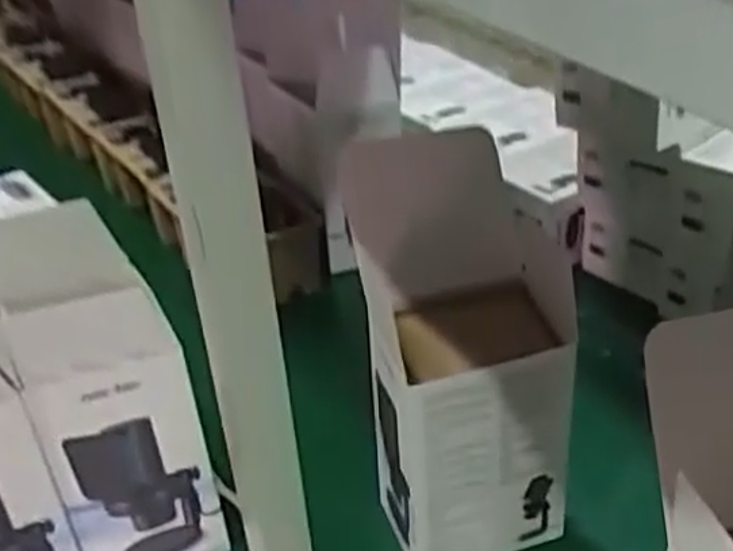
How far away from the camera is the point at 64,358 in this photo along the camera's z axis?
699 millimetres

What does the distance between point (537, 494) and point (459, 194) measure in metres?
0.552

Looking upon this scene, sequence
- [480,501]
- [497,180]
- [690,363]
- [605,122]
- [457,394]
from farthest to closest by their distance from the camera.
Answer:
[497,180] > [605,122] > [480,501] > [457,394] > [690,363]

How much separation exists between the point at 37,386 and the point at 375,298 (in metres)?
0.251

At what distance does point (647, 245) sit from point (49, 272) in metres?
0.675

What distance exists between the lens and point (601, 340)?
1.165 meters

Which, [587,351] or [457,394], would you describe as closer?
[457,394]

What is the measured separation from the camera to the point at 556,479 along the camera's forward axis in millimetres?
805

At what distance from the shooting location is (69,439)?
71.6cm

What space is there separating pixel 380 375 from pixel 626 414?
437 mm

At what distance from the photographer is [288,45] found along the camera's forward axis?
4.020 feet

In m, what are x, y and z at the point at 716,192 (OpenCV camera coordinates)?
(0.385, -0.093, 0.957)

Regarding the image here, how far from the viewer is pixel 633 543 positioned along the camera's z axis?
3.393ft

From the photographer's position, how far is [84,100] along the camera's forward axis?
61.35 inches

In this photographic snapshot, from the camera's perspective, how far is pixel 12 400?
0.688 metres

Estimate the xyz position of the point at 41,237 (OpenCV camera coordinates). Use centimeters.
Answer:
(-25.2, -2.6, 78.2)

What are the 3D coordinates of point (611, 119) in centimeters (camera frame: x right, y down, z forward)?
(28.2, -17.8, 102.1)

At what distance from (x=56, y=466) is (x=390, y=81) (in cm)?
63.0

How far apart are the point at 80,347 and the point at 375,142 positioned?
681mm

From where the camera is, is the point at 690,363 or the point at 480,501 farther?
the point at 480,501

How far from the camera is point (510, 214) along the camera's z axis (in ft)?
4.104

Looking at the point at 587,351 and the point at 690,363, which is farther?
the point at 587,351

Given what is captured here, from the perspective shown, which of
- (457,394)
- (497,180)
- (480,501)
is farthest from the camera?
(497,180)
